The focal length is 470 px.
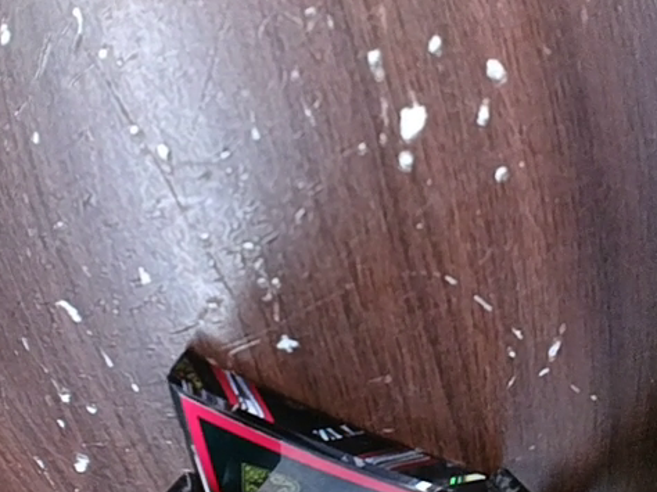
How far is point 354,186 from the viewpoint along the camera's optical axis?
0.243 feet

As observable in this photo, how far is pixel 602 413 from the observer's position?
0.275ft

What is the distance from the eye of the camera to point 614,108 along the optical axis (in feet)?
0.215

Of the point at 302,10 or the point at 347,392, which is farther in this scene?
the point at 347,392

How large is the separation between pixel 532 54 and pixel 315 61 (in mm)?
34

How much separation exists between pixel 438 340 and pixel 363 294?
16 mm

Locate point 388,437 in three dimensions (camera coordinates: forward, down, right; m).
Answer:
(0.089, 0.039, 0.012)

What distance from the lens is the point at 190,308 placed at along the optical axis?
0.084 meters

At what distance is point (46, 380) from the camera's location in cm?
9.4

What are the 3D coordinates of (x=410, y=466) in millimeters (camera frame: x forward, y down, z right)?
(85, 44, 16)

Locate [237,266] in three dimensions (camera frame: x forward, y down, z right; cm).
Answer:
(8.0, 0.4, -1.6)

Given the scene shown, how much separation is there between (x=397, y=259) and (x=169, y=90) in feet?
0.154

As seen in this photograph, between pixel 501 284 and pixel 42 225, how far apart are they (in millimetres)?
87

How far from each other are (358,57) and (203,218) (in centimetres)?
3.7

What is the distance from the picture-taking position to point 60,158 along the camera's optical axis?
0.077m

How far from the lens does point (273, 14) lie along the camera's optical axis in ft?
0.218

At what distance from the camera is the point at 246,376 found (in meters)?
0.087

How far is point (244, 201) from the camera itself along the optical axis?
0.076 m

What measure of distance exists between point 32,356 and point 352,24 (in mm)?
97
